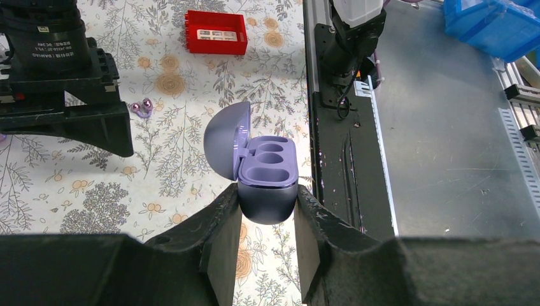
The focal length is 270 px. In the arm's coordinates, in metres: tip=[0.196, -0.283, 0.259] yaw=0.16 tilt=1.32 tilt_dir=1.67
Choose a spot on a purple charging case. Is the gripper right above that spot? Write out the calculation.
Purple charging case: pixel (255, 160)
Where the gripper would land: (267, 190)
Offset right in the picture ≈ -0.011 m
Offset up in the picture ≈ 0.006 m
Picture right, in the arm's axes = (cos(yaw), sin(yaw)) = (cos(0.16), sin(0.16)) = (0.987, 0.159)
Picture up, in the arm's axes = (-sin(yaw), cos(yaw)) = (-0.159, 0.987)
Move = offset right · picture right + offset up · picture up = -0.011 · (0.987, 0.159) + 0.006 · (-0.159, 0.987) = (-0.012, 0.004) m
Target = tip + move = (0.196, -0.283) + (-0.012, 0.004) = (0.184, -0.279) m
Length of the move = √((-0.012)² + 0.004²) = 0.013 m
Lined up (within 0.02 m)? 0.013 < 0.02, so yes
